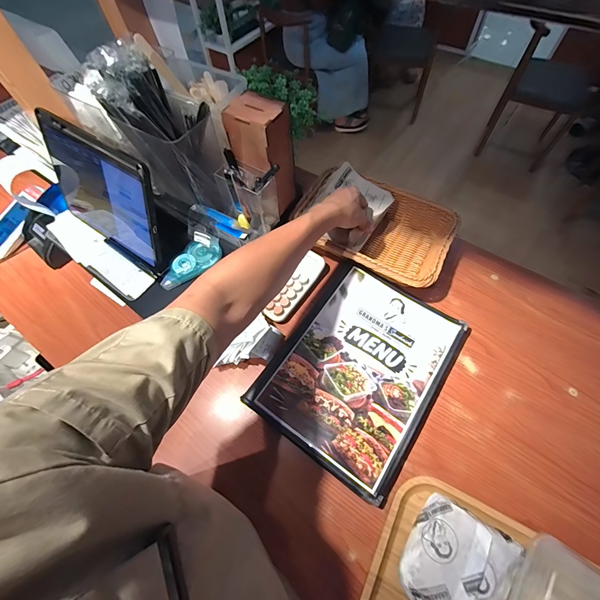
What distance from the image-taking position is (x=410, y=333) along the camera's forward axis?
52.4 cm

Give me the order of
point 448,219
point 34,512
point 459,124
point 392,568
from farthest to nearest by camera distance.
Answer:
point 459,124, point 448,219, point 392,568, point 34,512

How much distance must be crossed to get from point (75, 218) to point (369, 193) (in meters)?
0.565

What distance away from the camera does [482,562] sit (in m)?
0.349

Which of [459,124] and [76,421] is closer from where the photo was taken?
[76,421]

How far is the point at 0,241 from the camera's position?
66.8 centimetres

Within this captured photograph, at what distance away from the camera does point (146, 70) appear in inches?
16.23

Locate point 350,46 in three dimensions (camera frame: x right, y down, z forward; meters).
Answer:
(0.300, -1.511, 1.818)

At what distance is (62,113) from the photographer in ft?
1.703

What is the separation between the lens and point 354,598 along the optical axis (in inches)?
14.62

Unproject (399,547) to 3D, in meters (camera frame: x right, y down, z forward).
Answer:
(0.128, 0.316, 0.391)

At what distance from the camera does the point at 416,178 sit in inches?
78.68

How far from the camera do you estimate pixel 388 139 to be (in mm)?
2132

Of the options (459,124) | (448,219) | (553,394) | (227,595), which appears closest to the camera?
(227,595)

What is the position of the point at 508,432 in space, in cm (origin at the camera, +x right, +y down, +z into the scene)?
(31.4, 20.0, 46.1)

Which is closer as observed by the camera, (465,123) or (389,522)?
(389,522)

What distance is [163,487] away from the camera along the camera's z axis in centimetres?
19.7

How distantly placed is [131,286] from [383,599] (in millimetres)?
556

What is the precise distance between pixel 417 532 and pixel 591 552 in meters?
0.244

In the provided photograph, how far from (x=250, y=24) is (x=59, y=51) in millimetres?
1368

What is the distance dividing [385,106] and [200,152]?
2.294 m

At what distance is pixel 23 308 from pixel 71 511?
2.212ft

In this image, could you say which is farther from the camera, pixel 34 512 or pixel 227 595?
pixel 227 595
